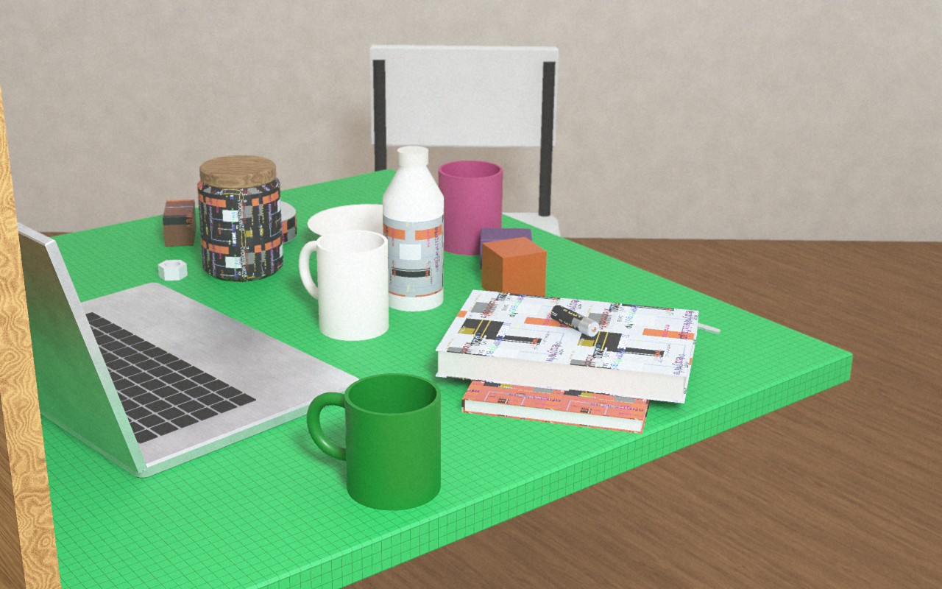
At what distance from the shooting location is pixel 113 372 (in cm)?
116.3

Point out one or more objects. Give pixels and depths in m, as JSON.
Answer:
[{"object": "nut", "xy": [172, 270], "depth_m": 1.402}, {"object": "mug", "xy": [349, 283], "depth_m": 1.244}]

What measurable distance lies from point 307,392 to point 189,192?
10.845ft

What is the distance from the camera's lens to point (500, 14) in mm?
4108

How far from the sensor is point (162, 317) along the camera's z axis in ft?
4.21

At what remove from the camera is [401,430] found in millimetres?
956

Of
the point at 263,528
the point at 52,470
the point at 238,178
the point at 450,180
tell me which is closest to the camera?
the point at 263,528

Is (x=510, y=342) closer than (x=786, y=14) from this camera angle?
Yes

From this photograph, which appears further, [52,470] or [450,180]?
[450,180]

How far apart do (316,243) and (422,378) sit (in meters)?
0.29

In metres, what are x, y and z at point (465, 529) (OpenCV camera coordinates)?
(-0.004, 0.175, 0.996)

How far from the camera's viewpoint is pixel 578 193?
14.169 ft

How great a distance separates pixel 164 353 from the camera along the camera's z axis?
120.3cm

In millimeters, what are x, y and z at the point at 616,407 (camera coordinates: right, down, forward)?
(121, 94, 1111)

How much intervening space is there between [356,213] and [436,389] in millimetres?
593

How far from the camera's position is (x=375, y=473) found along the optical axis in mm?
970

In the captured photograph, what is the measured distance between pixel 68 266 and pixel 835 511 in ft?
6.09

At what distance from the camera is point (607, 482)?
288.6 centimetres
